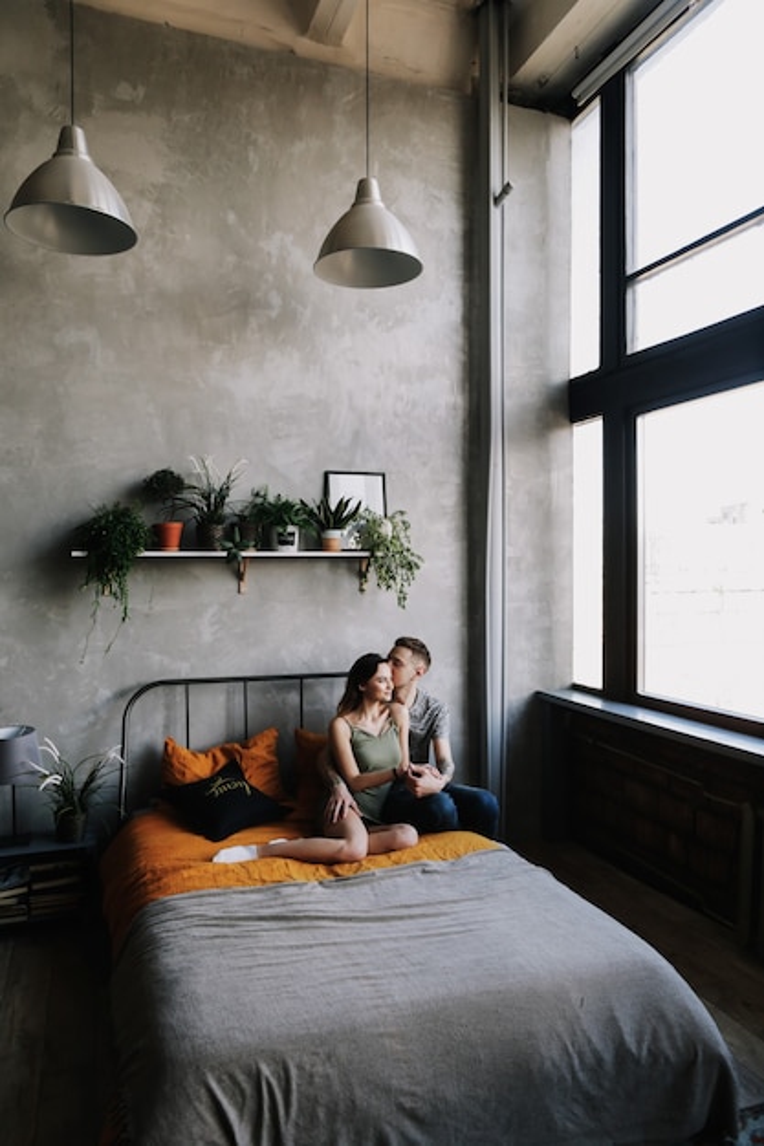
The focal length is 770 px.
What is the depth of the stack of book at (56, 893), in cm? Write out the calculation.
Endpoints: (56, 861), (56, 916)
Real span ≈ 24.8 cm
Apparent span = 916 - 861 = 55 px
Distance = focal length × real span / apparent span = 770 × 24.8 / 55 = 347.2 cm
